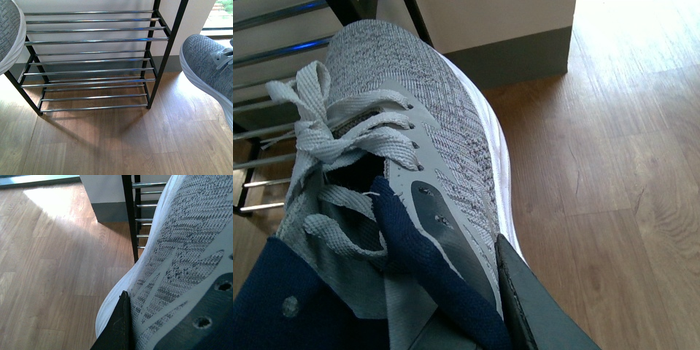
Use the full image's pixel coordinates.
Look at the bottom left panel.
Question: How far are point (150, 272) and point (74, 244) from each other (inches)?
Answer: 26.5 inches.

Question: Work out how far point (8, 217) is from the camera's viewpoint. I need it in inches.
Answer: 35.6 inches.

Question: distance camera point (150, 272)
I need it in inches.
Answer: 3.2 inches.

